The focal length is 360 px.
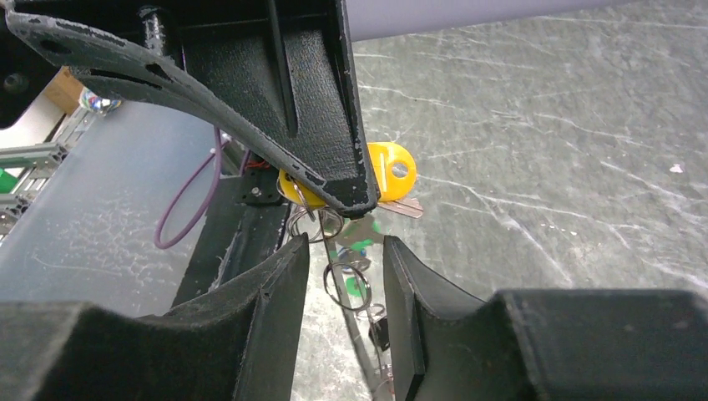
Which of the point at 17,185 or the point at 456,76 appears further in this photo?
the point at 17,185

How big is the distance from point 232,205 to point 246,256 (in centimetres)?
8.7

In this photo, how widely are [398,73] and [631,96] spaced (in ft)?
1.050

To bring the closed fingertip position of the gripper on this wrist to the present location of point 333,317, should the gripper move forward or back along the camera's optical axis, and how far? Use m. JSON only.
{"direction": "forward", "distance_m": 0.234}

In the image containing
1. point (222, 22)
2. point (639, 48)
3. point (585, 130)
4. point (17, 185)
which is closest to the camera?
point (222, 22)

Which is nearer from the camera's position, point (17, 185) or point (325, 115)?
point (325, 115)

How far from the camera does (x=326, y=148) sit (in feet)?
0.406

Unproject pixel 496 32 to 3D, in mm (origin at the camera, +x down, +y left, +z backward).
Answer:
(-270, -221, -586)

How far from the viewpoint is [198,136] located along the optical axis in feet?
2.032

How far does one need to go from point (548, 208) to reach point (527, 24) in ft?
1.154

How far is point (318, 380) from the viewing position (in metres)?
0.351

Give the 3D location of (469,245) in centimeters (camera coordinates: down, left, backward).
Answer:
(5.0, -11.8, -39.2)

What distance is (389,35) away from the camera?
668 millimetres

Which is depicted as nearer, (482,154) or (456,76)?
(482,154)

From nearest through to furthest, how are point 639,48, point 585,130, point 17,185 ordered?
point 585,130
point 639,48
point 17,185

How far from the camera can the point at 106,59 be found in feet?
0.382

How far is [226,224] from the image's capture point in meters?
0.488

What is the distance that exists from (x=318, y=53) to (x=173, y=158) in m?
0.561

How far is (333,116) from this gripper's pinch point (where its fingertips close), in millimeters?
53

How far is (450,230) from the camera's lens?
0.407 meters

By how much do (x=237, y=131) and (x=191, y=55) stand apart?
0.102 ft

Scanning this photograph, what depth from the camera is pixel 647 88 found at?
1.480ft

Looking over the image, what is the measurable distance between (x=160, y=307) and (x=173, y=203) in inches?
6.40

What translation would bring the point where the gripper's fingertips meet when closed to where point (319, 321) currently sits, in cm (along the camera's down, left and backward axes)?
(11.1, 3.8, -23.5)

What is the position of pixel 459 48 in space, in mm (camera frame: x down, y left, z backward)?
(-245, -161, -587)

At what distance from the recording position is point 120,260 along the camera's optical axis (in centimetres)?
50.1

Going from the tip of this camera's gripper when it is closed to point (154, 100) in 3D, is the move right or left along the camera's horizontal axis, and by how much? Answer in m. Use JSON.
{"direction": "left", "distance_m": 0.077}
